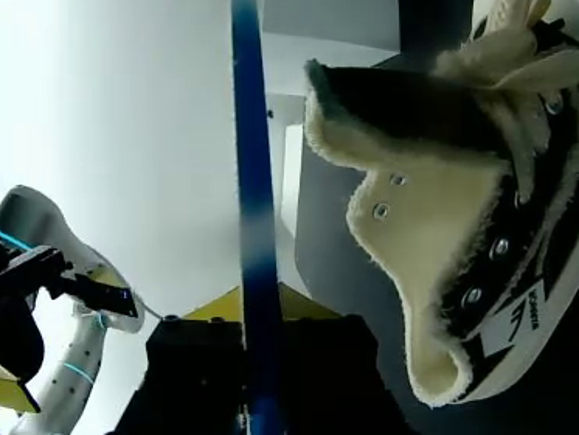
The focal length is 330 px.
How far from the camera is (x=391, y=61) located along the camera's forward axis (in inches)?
11.99

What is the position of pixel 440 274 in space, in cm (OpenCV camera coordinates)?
(4.9, 2.0, 9.9)

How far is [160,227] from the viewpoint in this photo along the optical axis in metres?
1.54

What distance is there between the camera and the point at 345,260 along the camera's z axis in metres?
0.45

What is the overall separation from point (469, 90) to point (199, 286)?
67.93 inches

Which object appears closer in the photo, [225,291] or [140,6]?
[140,6]

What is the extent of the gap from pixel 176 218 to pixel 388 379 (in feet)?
4.64

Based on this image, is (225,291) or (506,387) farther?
(225,291)

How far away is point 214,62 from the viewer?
137.3cm

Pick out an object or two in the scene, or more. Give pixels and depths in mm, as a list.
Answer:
- insole (255, 252): 86 mm
- shoe (511, 221): 93 mm

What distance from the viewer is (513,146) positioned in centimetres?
8.6

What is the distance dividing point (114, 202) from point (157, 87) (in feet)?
1.99

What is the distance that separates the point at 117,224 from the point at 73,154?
1.382ft

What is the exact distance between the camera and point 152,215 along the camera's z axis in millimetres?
1519

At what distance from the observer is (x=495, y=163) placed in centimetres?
8.4

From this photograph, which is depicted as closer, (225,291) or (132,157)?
(132,157)

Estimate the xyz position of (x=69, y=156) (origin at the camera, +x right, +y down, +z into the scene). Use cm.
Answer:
(-109.9, -27.4, 134.9)

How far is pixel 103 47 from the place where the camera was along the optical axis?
48.67 inches
